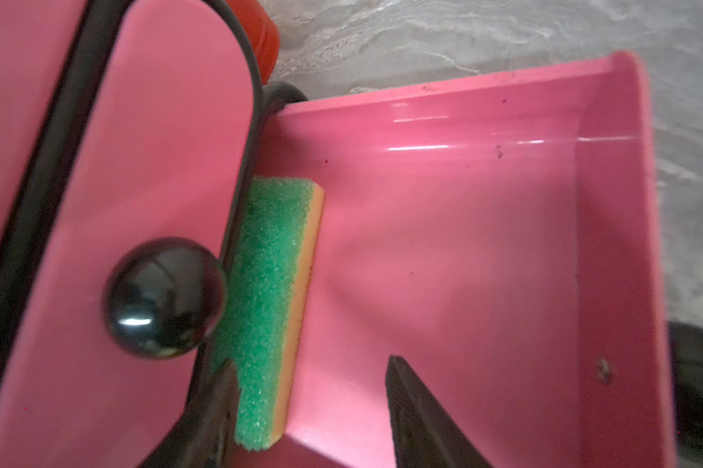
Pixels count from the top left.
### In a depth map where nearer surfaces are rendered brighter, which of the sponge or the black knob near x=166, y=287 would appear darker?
the sponge

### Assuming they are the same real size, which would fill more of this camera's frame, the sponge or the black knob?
the black knob

